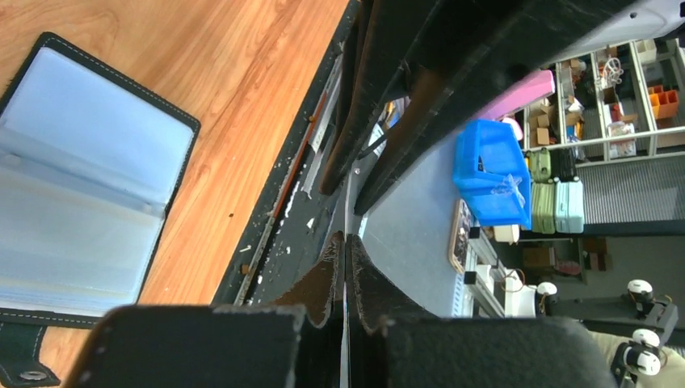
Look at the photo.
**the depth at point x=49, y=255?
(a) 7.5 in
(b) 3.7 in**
a

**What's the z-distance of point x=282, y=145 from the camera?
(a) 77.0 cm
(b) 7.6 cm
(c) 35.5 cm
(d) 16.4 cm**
c

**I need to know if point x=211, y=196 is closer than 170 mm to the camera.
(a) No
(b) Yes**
a

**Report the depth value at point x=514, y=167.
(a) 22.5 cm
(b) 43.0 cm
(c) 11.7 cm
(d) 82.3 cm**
d

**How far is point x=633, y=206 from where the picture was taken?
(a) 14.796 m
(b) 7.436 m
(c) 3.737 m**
c

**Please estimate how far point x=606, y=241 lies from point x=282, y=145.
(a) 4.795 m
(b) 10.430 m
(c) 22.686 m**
a

